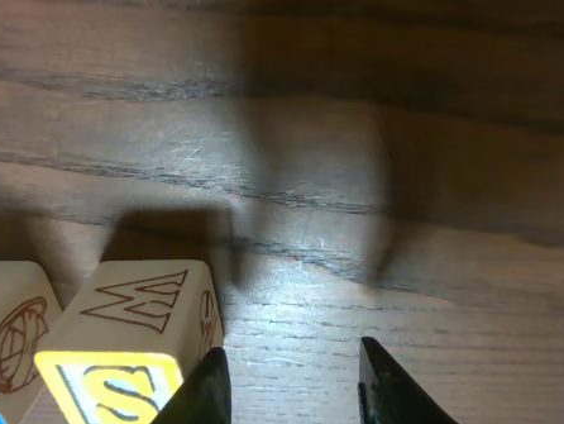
What 3D move, in the hand's own frame, puts the fingertips on the cube at pixel [138, 329]?
A: left: 1 inch / up: 1 inch / back: 0 inches
B: right: 1 inch / up: 1 inch / back: 0 inches
=> A
